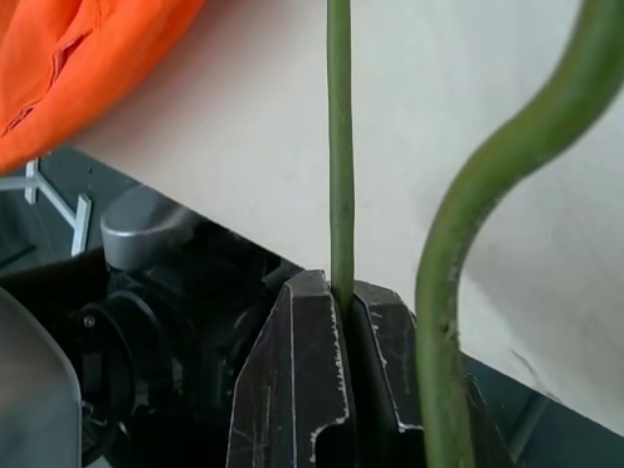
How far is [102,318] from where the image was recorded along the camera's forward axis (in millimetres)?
303

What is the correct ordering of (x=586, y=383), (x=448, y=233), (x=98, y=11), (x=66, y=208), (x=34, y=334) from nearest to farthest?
1. (x=448, y=233)
2. (x=586, y=383)
3. (x=98, y=11)
4. (x=34, y=334)
5. (x=66, y=208)

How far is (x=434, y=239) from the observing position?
0.201 feet

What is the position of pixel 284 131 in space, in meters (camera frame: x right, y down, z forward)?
(-0.008, -0.032, 0.156)

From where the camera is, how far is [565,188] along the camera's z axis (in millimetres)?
110

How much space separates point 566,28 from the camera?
0.348 feet

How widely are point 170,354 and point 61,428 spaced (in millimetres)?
87

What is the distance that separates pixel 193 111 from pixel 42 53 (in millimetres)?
73

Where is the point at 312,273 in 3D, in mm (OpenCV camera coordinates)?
(0, 7, 92)

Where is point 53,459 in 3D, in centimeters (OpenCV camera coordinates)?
(-12.3, 10.8, 22.6)

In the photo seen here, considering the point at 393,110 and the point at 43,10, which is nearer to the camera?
the point at 393,110

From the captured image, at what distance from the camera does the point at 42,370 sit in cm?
23.3

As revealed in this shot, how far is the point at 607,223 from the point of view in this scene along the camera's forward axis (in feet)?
0.351

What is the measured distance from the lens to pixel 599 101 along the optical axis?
0.191ft

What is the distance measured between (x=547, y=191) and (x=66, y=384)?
23.0cm

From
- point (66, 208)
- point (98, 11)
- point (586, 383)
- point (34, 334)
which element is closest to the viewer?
point (586, 383)

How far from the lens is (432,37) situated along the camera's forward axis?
0.123 metres

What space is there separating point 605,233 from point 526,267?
0.060 feet

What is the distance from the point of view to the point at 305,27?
0.144 meters

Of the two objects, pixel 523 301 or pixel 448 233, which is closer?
pixel 448 233
